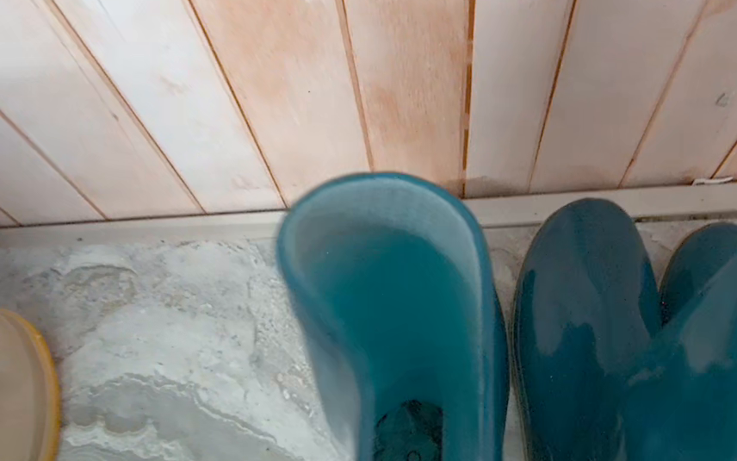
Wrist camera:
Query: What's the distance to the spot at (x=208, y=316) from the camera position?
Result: About 40.7 cm.
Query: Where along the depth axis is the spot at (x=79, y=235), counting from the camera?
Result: About 45.2 cm.
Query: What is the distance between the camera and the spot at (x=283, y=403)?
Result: About 37.6 cm.
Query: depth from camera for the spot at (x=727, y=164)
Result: About 36.3 cm.
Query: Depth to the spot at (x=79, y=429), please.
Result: About 39.0 cm.
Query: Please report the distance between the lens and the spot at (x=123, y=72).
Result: About 34.0 cm.
